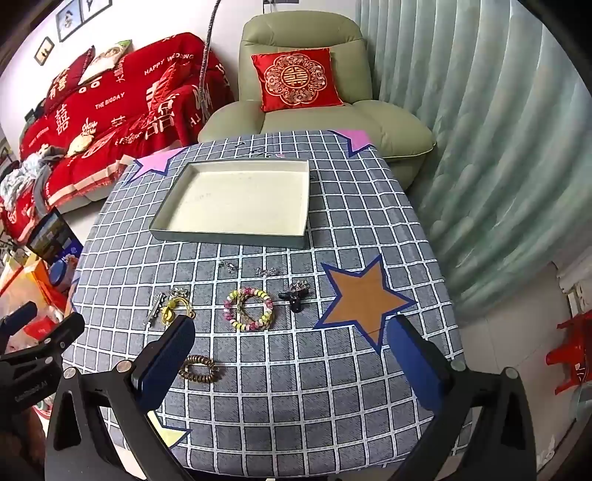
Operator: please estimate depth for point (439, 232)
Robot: That's 83.2 centimeters.
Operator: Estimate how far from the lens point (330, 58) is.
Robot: Roughly 87.9 centimeters from the viewpoint.
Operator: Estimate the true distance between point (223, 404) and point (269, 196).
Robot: They're about 37.0 centimeters apart.
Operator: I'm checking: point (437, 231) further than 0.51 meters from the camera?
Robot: yes
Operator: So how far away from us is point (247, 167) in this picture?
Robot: 48.2 centimeters or so.
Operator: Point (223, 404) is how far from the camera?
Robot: It's about 24.3 centimeters away.
